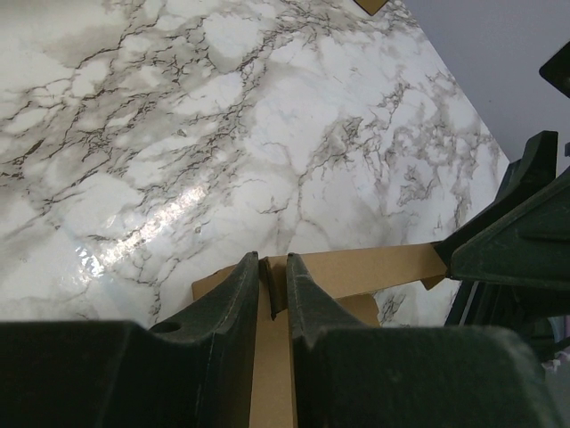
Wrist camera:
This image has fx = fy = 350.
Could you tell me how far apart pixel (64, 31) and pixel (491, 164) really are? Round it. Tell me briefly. Approximately 55 centimeters.
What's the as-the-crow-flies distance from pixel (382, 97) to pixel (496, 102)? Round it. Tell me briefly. ~30 centimeters
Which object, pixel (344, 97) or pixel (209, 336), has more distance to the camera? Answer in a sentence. The more distant is pixel (344, 97).
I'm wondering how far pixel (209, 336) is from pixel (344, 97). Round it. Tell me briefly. About 35 centimeters.
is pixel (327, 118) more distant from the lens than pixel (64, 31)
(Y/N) Y
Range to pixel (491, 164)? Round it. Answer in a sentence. Its depth is about 53 centimeters.
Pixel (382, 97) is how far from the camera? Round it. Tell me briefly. Estimated at 41 centimeters.
